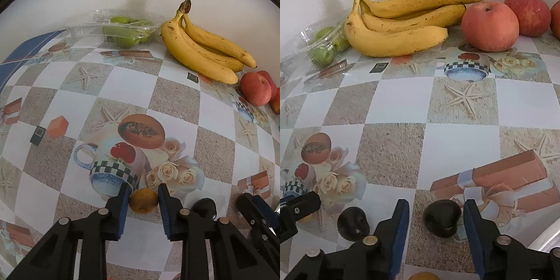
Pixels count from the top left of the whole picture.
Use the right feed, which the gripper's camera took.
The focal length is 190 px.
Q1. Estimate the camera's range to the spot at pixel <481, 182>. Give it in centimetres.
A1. The camera is 14.0cm from the spot at pixel <481, 182>.

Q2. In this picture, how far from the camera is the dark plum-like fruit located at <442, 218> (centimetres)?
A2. About 11.8cm from the camera.

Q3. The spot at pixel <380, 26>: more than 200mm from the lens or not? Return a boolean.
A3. True

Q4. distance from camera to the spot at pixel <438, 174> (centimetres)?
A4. Roughly 15.2cm.

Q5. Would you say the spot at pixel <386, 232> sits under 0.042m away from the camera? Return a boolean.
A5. False

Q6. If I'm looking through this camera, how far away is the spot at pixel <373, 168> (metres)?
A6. I'd estimate 0.170m.

